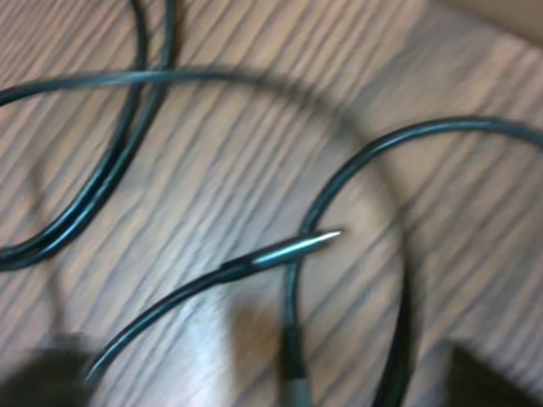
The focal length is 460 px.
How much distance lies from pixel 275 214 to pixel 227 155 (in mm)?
29

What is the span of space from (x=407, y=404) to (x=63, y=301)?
127 millimetres

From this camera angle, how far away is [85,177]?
0.583ft

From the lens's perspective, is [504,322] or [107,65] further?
[107,65]

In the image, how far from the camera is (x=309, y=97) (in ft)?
0.550

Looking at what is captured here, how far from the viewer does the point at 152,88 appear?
17.8 centimetres

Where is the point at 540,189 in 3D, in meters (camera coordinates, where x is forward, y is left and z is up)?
(0.151, -0.089, 0.005)

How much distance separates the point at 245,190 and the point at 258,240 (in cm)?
1.9

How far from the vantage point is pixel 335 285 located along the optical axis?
158 mm

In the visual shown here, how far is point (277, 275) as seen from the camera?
0.161 metres

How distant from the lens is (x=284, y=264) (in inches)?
6.31

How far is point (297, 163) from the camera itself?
0.165m

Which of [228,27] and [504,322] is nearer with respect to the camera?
[504,322]

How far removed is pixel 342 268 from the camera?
0.158 metres

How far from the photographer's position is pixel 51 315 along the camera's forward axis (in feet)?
0.567

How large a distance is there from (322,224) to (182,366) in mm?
70

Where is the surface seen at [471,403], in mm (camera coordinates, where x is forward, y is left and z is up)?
(78, -34, -34)

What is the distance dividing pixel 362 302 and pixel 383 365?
0.021 metres

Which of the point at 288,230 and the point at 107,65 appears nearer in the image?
the point at 288,230

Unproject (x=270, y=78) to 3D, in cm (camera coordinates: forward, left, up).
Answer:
(17.1, 0.1, 4.7)

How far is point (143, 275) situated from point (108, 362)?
0.107 feet
